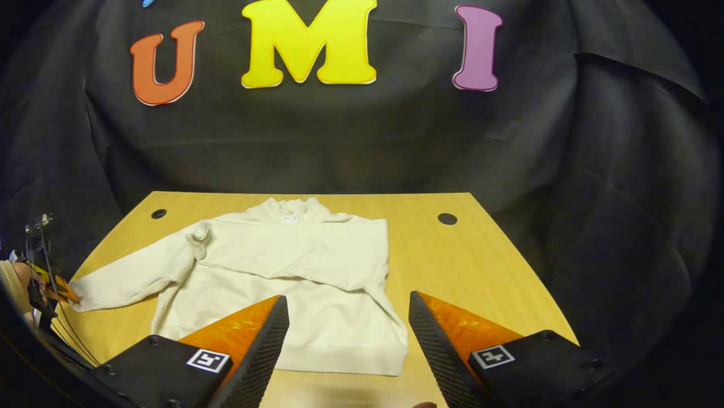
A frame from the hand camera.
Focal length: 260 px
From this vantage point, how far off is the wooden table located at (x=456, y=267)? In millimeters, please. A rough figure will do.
Roughly 507 mm.
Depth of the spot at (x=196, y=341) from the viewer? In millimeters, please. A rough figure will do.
Depth: 77 mm.
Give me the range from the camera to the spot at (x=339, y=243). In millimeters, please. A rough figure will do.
That's 555 mm.
